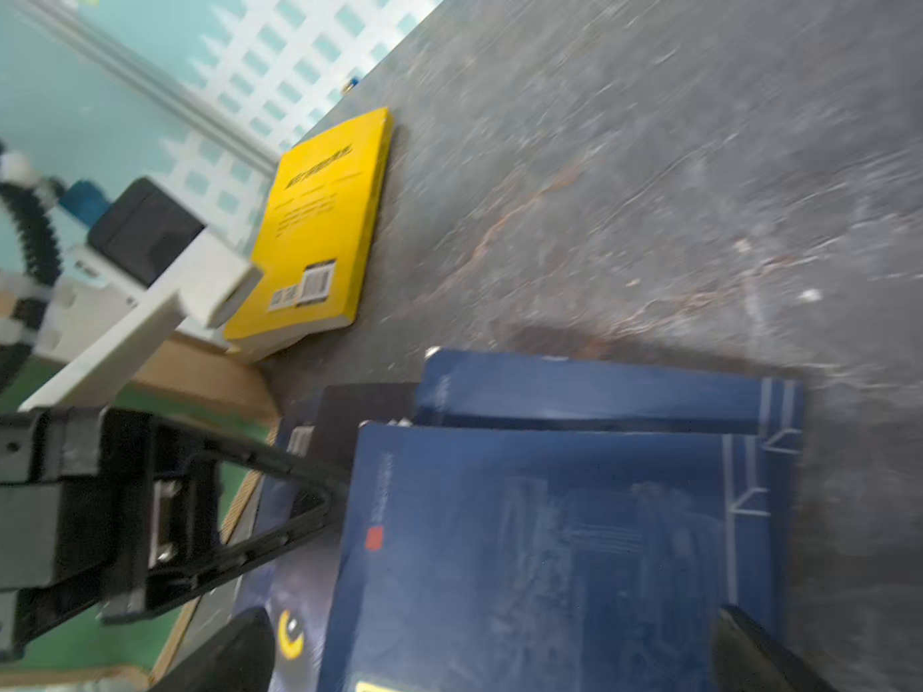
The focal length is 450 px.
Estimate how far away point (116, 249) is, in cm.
16.2
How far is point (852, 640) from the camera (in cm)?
10.9
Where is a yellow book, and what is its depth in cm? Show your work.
Location: (311, 251)
Edges: (281, 348), (358, 117)
Size in pixels = √((358 - 281)² + (348 - 117)²) = 243 px
Real size ≈ 21.7 cm
Depth = focal length · real size / size in pixels = 450 · 21.7 / 243 = 40.2 cm
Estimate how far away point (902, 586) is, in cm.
10.6
